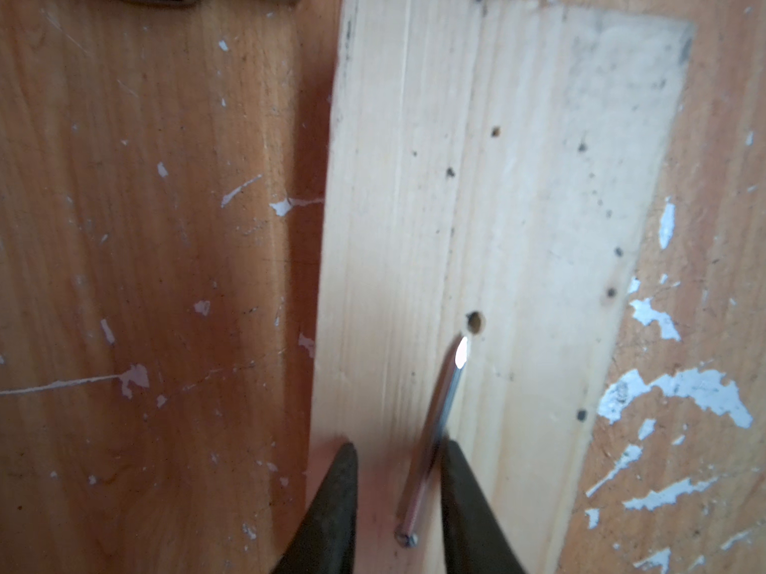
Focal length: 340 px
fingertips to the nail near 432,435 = 12 mm.
